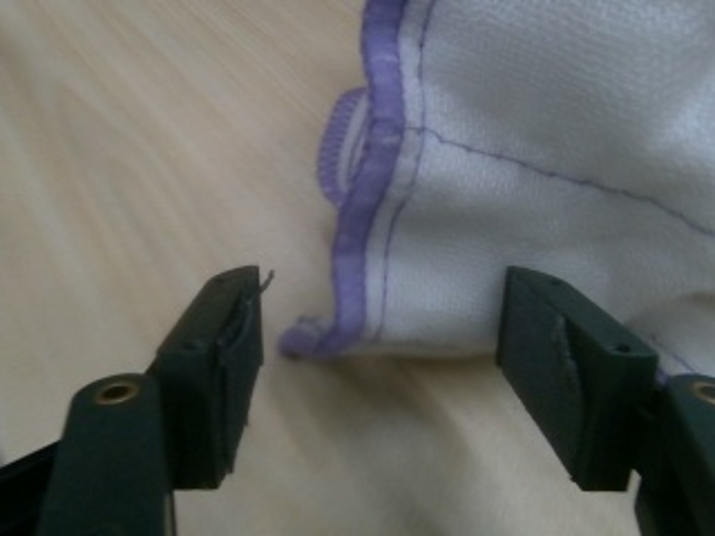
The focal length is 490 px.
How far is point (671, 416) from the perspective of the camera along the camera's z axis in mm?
64

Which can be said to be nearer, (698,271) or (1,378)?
(698,271)

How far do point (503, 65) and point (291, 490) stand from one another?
109mm

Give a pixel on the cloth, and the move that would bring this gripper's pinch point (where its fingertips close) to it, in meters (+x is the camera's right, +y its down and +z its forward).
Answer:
(356, 324), offset (-0.004, 0.007, 0.001)

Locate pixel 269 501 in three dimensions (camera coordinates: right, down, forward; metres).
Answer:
(-0.022, 0.058, 0.119)

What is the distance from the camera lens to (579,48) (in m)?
0.092

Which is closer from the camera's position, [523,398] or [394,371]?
[523,398]

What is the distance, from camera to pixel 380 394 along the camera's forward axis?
13.4cm

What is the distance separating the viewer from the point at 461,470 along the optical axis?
0.125 metres

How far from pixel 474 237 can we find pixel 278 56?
0.490 feet

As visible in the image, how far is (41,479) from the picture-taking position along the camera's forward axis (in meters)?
0.062

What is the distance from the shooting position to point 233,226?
0.160m

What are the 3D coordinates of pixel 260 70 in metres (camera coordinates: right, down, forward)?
(-0.041, -0.083, 0.201)

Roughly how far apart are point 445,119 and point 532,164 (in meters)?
0.022

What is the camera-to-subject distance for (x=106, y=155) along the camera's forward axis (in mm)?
173

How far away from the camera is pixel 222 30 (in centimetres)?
21.4

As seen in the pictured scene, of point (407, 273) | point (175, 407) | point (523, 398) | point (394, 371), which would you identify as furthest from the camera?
point (394, 371)
